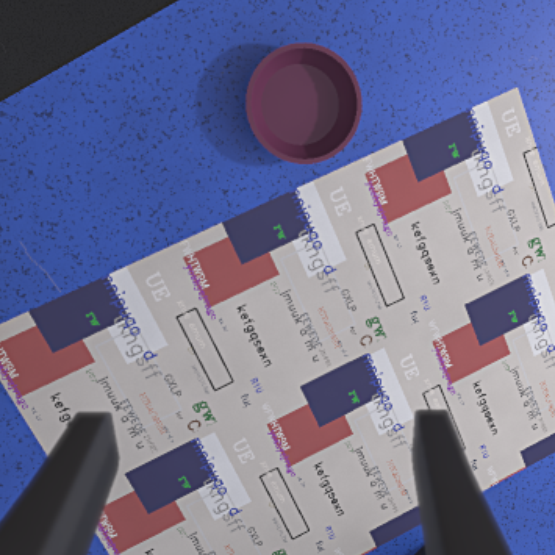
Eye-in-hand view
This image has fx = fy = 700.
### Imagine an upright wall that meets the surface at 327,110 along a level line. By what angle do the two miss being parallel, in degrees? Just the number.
90

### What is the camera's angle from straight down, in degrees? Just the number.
15

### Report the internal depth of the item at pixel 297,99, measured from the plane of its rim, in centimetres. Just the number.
1.2

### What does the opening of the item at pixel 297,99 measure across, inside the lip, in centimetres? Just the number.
5.1

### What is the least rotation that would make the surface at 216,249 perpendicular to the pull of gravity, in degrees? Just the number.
0

